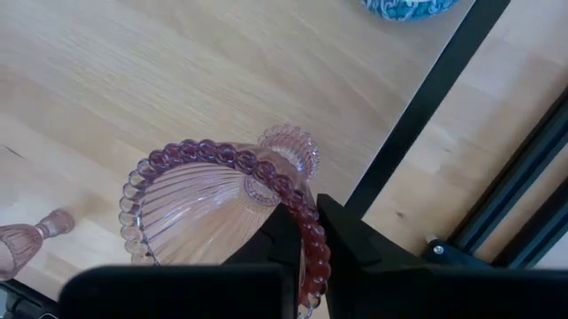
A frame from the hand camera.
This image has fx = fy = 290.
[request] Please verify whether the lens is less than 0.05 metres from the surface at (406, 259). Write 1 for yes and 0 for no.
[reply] 0
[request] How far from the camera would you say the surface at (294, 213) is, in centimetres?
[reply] approximately 8.5 centimetres
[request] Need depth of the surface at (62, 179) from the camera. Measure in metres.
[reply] approximately 0.404 metres
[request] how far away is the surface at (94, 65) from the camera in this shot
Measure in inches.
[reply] approximately 7.4 inches
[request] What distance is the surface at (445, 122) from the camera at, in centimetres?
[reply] approximately 29.5 centimetres
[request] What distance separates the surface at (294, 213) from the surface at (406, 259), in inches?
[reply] approximately 1.3 inches
